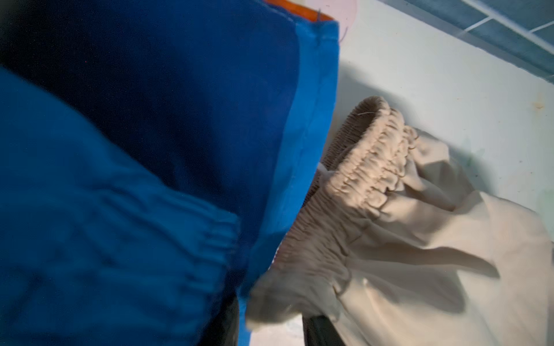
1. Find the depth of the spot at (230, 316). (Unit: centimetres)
The spot at (230, 316) sits about 7.5 cm away.
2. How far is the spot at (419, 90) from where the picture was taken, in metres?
The depth is 0.210 m.
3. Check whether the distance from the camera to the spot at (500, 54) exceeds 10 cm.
yes
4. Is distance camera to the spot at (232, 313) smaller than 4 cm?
no
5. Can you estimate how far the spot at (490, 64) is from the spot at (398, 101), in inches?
They're about 6.4 in apart.
